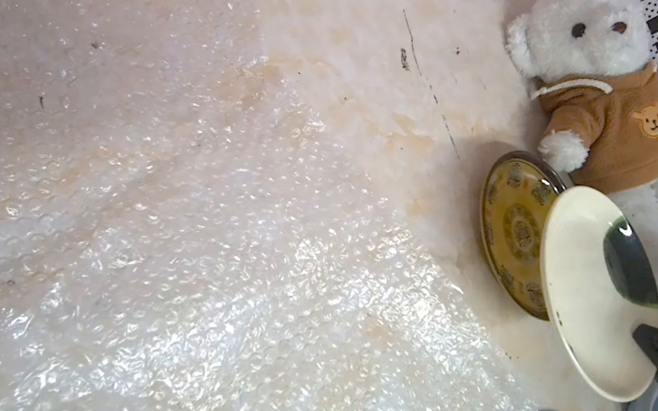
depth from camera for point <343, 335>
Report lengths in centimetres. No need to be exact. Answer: 32 centimetres
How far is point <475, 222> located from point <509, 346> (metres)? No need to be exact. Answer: 0.10 metres
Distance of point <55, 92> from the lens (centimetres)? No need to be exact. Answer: 25 centimetres
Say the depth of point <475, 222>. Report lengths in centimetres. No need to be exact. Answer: 42 centimetres
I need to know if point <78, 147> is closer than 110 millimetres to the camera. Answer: no
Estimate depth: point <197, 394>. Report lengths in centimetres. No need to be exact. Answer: 26 centimetres
